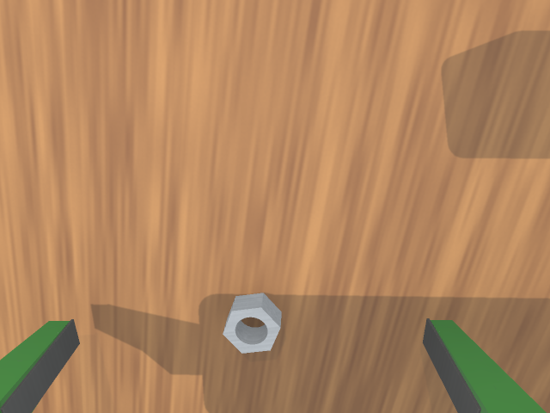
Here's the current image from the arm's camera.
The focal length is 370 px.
depth reading for the nut at (248, 334):
122 mm.
the surface at (544, 191) camera range:
106 mm.
the surface at (17, 125) camera range:
107 mm.
direct distance the surface at (17, 125)–the nut at (248, 334):
94 mm.
camera-to-surface at (351, 150) distance:
105 mm.
straight-line distance the surface at (343, 272) to the surface at (33, 137):
101 mm.
